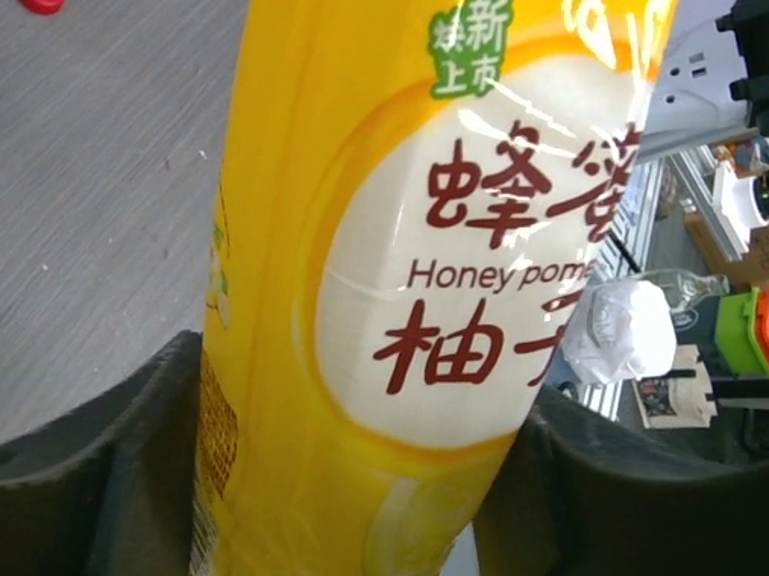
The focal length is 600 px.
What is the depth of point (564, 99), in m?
0.076
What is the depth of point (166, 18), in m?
0.497
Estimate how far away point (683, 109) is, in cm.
39.5
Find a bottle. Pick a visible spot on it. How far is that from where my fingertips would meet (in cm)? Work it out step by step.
Where the fingertips would meet: pixel (333, 340), depth ~ 14.9 cm
Bottle: pixel (684, 287), depth ~ 81.1 cm
Ahead = object depth - fingertip depth = 81.1 - 14.9 = 66.2 cm
Right of the fingertips ~ 46.6 cm
Down from the fingertips ~ 0.9 cm
Straight-line distance = sqrt(ahead**2 + right**2 + down**2) = sqrt(66.2**2 + 46.6**2 + 0.9**2) = 81.0 cm
